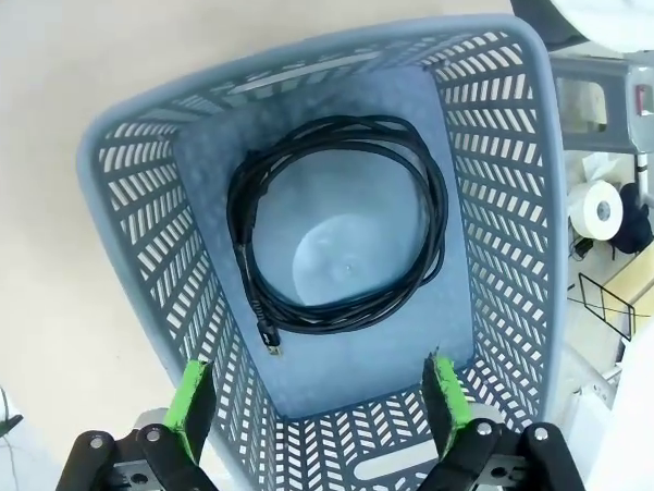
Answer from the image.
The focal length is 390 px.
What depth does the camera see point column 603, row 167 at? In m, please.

1.247 meters

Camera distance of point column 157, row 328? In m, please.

0.174 meters

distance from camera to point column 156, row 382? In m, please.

0.328 meters

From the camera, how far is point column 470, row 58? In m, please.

0.205 meters

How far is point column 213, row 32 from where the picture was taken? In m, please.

0.242 meters

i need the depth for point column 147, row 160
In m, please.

0.210 meters

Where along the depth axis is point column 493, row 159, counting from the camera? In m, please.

0.231 meters

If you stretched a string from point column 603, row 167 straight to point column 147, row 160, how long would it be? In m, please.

1.591 meters

